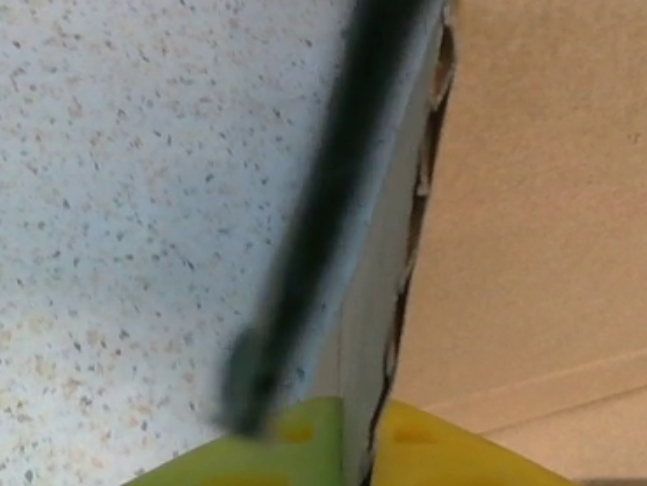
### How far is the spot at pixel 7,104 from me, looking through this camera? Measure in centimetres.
The depth is 29.1 centimetres.

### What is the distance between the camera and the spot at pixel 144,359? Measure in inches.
Somewhere near 10.2 inches.

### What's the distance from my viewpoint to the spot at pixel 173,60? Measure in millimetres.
The depth is 314 millimetres.

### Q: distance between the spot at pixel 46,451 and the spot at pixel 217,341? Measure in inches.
2.7 inches

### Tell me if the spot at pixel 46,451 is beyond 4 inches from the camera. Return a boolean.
true

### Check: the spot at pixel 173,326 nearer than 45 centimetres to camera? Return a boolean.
true

